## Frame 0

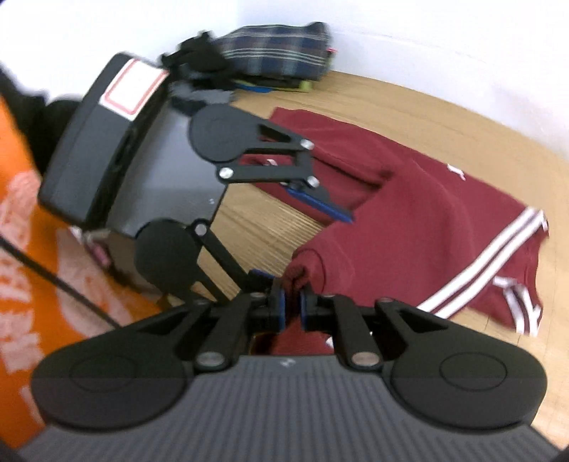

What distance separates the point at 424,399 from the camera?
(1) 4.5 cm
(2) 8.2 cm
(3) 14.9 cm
(1)
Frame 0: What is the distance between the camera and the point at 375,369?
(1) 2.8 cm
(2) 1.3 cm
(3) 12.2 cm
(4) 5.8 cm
(4)
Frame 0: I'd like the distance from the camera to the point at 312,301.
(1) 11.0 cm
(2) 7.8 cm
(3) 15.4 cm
(1)
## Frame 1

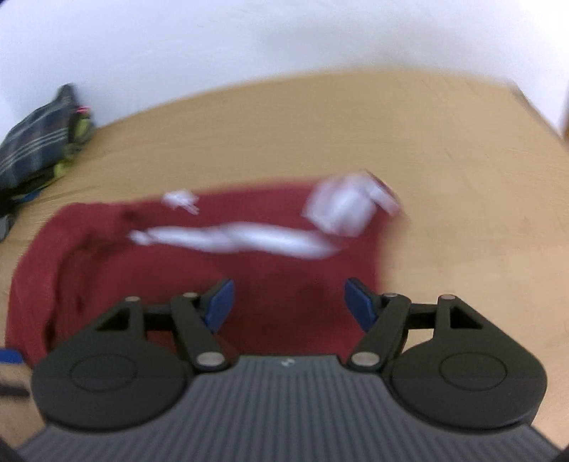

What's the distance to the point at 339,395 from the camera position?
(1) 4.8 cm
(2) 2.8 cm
(1)
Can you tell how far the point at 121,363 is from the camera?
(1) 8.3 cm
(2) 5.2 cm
(2)
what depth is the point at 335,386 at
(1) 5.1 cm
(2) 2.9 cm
(1)
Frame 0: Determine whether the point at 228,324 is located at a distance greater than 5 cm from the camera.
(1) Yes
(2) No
(1)
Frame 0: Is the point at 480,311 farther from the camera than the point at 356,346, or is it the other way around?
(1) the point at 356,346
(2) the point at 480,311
(2)
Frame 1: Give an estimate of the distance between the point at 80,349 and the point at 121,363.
1.7 cm
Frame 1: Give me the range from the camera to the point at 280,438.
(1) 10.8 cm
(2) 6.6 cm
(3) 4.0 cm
(3)
